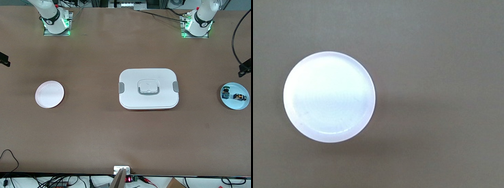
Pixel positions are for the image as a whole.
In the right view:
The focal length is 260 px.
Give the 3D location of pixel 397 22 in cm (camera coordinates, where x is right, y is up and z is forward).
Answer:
(3.5, 14.0, 53.2)

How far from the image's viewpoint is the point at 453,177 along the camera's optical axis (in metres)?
0.588

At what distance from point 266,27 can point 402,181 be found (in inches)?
17.03

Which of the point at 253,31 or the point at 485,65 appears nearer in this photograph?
the point at 253,31

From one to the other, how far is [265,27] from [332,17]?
0.135 meters

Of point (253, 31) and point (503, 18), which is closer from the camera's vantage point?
point (253, 31)

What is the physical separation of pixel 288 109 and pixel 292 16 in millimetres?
186

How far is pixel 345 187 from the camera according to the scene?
0.572 m

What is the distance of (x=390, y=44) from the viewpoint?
0.537 metres

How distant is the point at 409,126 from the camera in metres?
0.564

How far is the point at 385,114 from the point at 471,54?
0.679ft

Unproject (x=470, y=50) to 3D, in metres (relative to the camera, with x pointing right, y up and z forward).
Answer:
(0.180, 0.086, 0.552)

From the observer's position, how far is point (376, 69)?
1.777 ft

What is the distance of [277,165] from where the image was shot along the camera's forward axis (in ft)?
1.813

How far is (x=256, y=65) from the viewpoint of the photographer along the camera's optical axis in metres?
0.520

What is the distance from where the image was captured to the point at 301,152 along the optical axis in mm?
553
